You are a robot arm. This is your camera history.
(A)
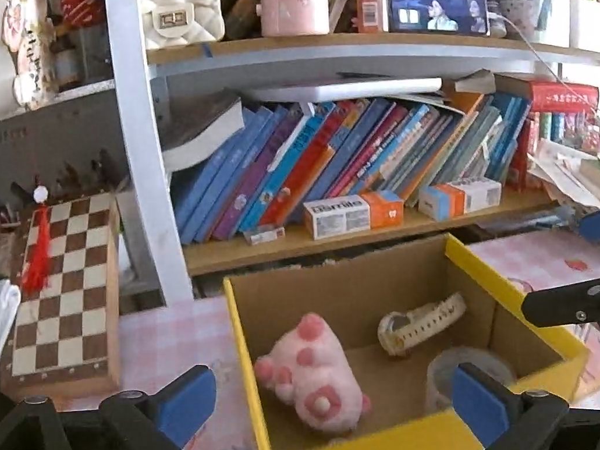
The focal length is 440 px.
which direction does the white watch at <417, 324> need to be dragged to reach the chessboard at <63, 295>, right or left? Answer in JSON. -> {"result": "left"}
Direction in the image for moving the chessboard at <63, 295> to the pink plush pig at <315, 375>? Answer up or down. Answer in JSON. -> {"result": "down"}
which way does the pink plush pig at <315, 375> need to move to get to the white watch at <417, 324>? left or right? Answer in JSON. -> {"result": "right"}
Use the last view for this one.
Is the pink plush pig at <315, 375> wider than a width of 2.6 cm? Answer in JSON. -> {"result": true}
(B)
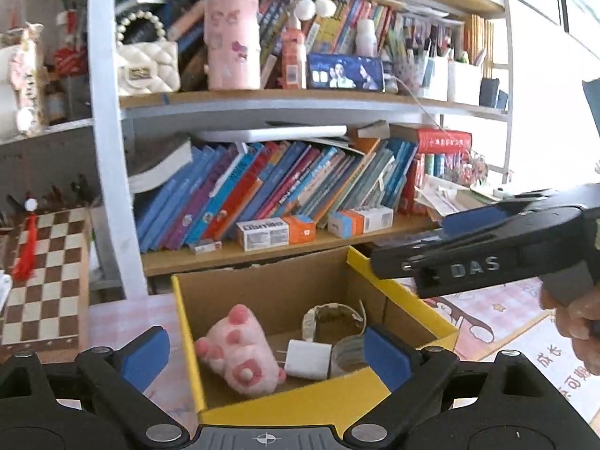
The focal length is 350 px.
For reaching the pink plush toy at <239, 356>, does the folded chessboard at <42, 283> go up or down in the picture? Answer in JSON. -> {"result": "down"}
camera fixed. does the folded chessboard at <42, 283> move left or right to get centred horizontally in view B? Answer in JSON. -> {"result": "right"}
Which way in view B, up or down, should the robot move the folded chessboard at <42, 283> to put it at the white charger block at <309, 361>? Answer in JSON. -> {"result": "down"}
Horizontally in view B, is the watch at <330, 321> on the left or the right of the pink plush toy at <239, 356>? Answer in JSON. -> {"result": "right"}
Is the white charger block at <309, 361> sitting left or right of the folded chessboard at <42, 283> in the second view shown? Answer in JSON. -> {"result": "right"}
